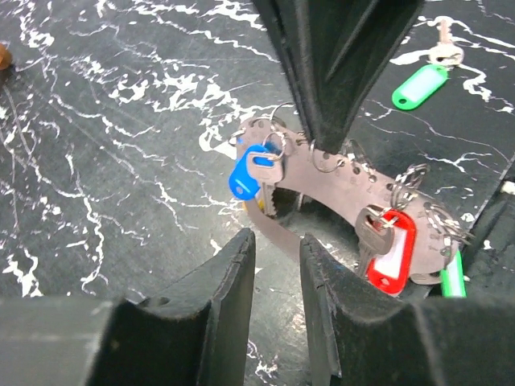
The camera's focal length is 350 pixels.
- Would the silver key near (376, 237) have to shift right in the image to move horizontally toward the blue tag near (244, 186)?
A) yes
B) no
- B)
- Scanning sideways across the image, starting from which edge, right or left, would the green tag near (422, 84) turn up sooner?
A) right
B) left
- A)
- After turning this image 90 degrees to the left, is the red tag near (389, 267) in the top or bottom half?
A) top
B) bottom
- A)
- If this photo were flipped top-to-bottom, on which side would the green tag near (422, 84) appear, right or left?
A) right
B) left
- A)
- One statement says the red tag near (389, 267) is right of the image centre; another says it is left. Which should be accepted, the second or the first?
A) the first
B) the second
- A)
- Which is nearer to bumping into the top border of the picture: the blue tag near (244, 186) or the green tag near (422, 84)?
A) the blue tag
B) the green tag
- B)
